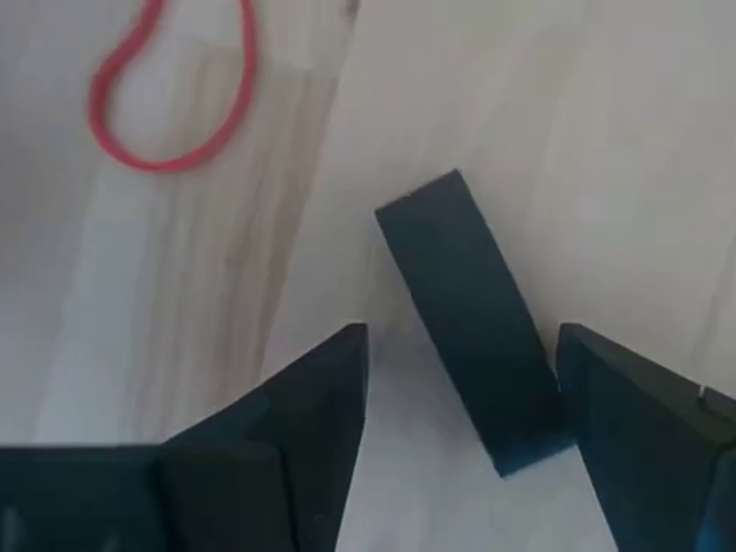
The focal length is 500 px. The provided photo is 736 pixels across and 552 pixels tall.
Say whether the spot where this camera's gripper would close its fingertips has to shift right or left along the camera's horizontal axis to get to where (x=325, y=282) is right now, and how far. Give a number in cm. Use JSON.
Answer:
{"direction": "left", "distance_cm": 2.8}

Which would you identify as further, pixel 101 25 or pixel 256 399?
pixel 101 25

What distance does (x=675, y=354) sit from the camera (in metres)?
0.105

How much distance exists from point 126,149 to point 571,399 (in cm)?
10.9

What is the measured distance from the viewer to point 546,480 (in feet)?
0.357

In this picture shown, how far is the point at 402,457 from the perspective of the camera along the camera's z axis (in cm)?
11.1

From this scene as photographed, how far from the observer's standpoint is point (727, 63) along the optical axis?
0.102m

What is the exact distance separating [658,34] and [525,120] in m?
0.035

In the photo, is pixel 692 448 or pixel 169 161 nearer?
pixel 692 448

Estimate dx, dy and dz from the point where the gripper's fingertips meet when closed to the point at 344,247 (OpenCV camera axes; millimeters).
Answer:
(-24, -24, 3)

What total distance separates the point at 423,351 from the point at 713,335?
0.065 m

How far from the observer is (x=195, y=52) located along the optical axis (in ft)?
0.368

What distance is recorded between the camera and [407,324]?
0.362 ft

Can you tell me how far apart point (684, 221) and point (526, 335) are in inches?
1.82

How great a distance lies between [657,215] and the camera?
4.12 inches

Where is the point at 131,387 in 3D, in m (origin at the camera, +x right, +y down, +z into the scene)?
(-0.053, 0.025, 0.116)

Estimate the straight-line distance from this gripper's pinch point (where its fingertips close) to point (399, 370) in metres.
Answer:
0.013

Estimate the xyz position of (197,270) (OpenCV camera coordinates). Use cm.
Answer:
(-3.8, -0.1, 11.4)

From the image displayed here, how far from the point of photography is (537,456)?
98 mm

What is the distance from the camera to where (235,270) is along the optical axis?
11.3cm

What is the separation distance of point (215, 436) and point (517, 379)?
0.060m

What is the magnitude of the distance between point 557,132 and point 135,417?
0.114m

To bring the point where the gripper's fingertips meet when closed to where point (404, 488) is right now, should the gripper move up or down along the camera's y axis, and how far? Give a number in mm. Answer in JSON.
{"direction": "down", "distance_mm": 30}

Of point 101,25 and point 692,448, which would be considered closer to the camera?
point 692,448

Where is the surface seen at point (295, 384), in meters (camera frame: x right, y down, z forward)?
(-0.011, 0.017, 0.079)
